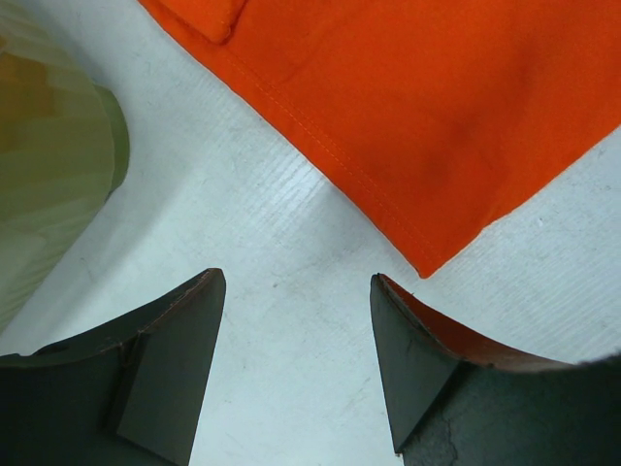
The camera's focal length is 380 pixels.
Need depth of point (x=394, y=221) from the camera.
(A) 0.403 meters
(B) 0.236 meters
-> (B) 0.236 meters
camera to point (x=239, y=259) distance pls
(A) 0.531 meters
(B) 0.271 meters
(C) 0.071 meters
(D) 0.139 meters
-> (B) 0.271 meters
What's the z-distance of point (x=385, y=138) from the camera?
(A) 0.226 meters
(B) 0.115 meters
(C) 0.443 meters
-> (A) 0.226 meters
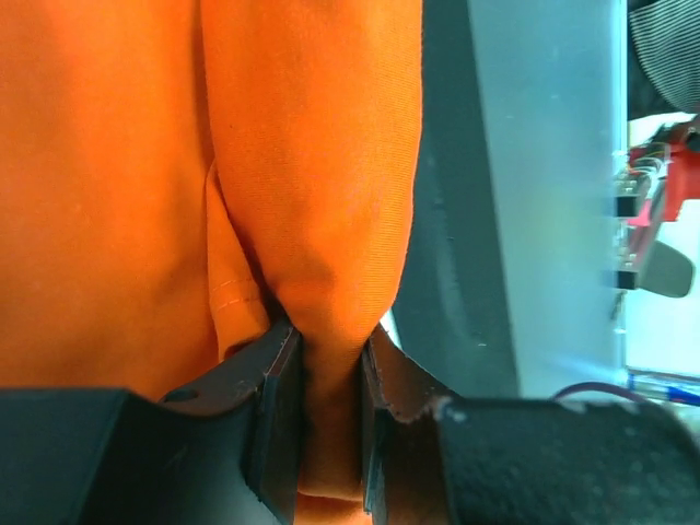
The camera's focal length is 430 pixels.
Need depth of point (x=308, y=164) from the camera.
(A) 0.052 meters
(B) 0.107 meters
(C) 0.220 meters
(D) 0.455 meters
-> (B) 0.107 meters
camera to point (x=630, y=186) distance pls
(A) 1.289 meters
(B) 0.629 meters
(C) 0.307 meters
(D) 0.150 meters
-> (B) 0.629 meters
What's the z-distance of point (x=112, y=164) from the camera?
(A) 0.022 meters
(B) 0.066 meters
(C) 0.113 meters
(D) 0.038 meters
-> (C) 0.113 meters
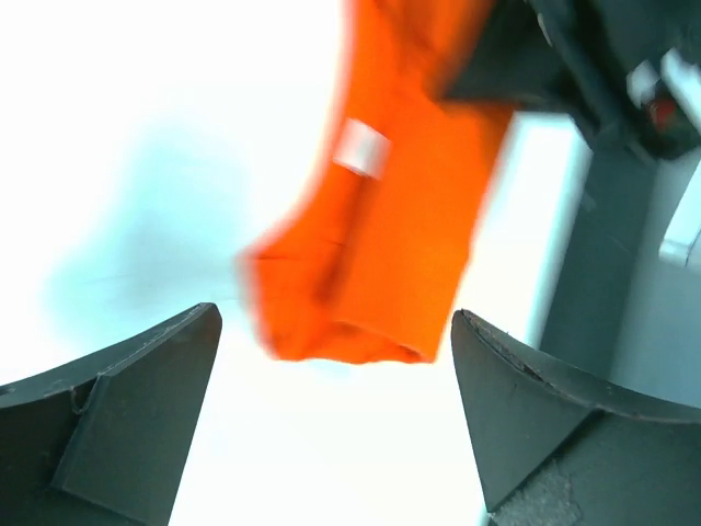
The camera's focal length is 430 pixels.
Need depth of point (x=170, y=163) from the camera.
(A) 0.214 meters
(B) 0.147 meters
-> (A) 0.214 meters
camera to point (x=456, y=413) distance pls
(A) 0.164 meters
(B) 0.308 meters
-> (B) 0.308 meters
What's the z-distance of point (x=239, y=228) from the camera?
(A) 0.231 meters
(B) 0.429 meters
-> (A) 0.231 meters
